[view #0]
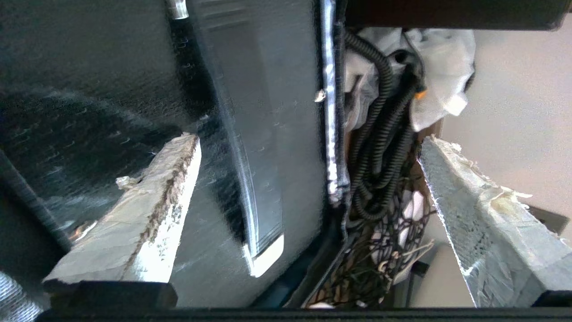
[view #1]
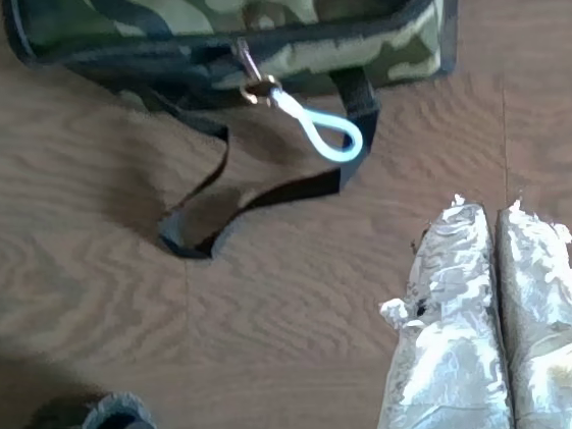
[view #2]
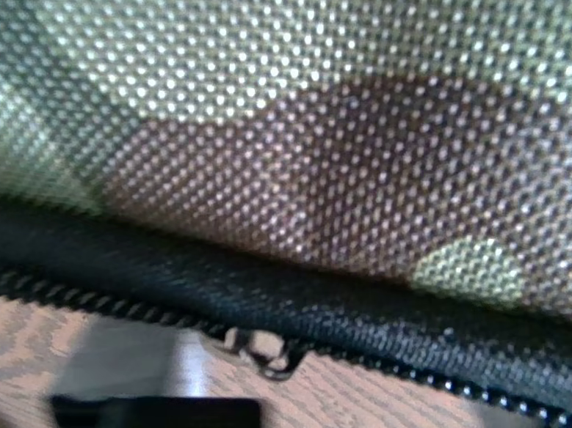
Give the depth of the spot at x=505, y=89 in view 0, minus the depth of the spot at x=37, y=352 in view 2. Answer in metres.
0.338 metres

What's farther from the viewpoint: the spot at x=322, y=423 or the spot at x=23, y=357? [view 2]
The spot at x=23, y=357

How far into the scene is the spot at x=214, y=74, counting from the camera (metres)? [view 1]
Approximately 0.506 metres

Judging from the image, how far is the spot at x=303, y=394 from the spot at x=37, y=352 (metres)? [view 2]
Approximately 0.178 metres

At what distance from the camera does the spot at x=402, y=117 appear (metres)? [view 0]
Approximately 0.524 metres

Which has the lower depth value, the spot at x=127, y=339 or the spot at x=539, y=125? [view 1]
The spot at x=539, y=125

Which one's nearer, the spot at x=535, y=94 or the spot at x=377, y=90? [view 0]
The spot at x=377, y=90

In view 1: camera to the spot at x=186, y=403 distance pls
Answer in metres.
Approximately 0.638 metres

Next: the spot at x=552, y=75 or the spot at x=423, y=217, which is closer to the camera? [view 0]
The spot at x=552, y=75

